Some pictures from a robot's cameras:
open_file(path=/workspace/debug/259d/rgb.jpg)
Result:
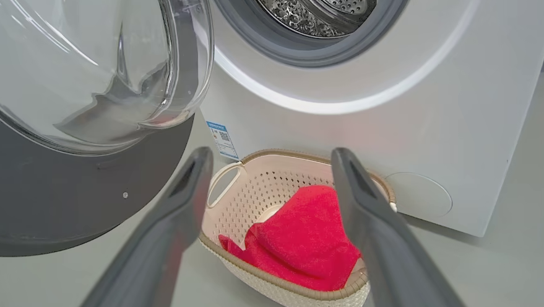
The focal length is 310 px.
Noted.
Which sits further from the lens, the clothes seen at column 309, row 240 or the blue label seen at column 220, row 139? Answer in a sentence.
Depth comparison of the blue label seen at column 220, row 139 and the clothes seen at column 309, row 240: the farther is the blue label.

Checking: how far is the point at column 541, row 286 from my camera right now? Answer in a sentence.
The z-distance from the camera to the point at column 541, row 286 is 0.437 metres.

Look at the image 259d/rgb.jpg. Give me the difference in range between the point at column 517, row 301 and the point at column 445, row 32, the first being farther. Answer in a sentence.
The distance from the camera to the point at column 517, row 301 minus the distance to the point at column 445, row 32 comes out to 0.077 metres.

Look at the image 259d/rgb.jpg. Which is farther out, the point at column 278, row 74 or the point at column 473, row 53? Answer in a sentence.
Of the two, the point at column 278, row 74 and the point at column 473, row 53, the farther is the point at column 278, row 74.

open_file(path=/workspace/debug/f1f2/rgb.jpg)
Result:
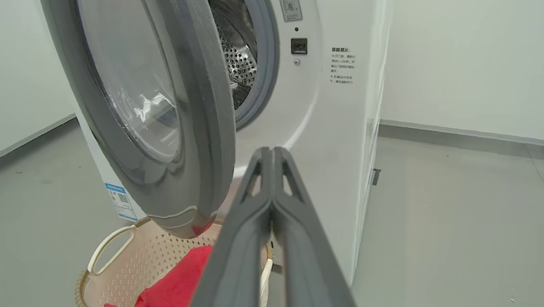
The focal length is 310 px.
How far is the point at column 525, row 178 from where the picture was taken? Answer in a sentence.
The point at column 525, row 178 is at a depth of 0.843 metres.

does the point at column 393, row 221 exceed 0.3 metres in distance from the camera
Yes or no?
yes

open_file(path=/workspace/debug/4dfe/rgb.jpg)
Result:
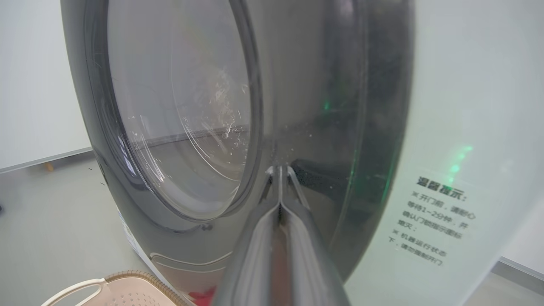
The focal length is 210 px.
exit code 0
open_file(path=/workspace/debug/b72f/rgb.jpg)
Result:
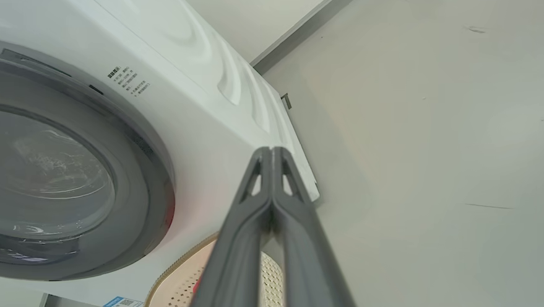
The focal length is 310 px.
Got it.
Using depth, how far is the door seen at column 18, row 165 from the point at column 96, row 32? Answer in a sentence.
The door seen at column 18, row 165 and the point at column 96, row 32 sit about 0.282 metres from each other.

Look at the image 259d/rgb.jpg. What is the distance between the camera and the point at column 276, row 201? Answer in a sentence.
From the lens, the point at column 276, row 201 is about 0.630 metres away.

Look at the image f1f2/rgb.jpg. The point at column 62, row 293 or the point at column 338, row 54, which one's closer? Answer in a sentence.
Looking at the point at column 338, row 54 and the point at column 62, row 293, the camera sits closer to the point at column 338, row 54.

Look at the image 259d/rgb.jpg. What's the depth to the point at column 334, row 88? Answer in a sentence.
Looking through the camera, the point at column 334, row 88 is about 0.488 metres away.

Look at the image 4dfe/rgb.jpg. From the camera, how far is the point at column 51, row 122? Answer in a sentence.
The depth of the point at column 51, row 122 is 0.784 metres.

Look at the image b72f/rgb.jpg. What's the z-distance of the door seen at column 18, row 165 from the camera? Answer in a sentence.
The camera is separated from the door seen at column 18, row 165 by 0.460 metres.

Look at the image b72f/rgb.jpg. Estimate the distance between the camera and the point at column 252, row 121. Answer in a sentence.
The distance between the camera and the point at column 252, row 121 comes out to 0.582 metres.

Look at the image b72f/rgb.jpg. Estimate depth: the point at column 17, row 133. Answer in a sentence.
From where the picture was taken, the point at column 17, row 133 is about 0.413 metres away.

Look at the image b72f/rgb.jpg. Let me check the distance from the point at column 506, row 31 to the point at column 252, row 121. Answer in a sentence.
The distance of the point at column 506, row 31 from the point at column 252, row 121 is about 0.488 metres.

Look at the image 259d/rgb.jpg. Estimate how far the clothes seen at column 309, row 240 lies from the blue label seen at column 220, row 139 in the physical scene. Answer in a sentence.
The distance of the blue label seen at column 220, row 139 from the clothes seen at column 309, row 240 is about 0.375 metres.

